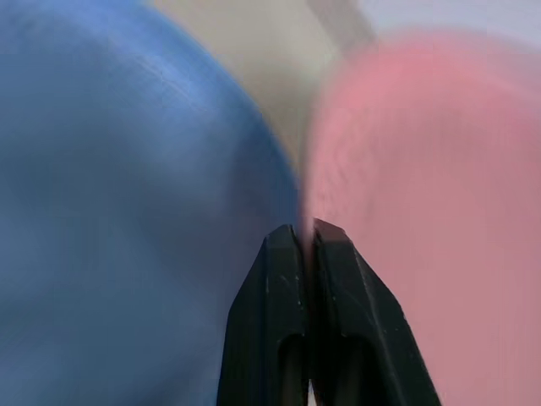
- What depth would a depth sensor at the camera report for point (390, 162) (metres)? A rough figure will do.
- 0.13 m
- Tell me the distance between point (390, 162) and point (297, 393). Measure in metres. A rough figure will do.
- 0.10 m
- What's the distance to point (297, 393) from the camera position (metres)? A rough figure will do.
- 0.06 m
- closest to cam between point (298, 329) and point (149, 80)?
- point (298, 329)
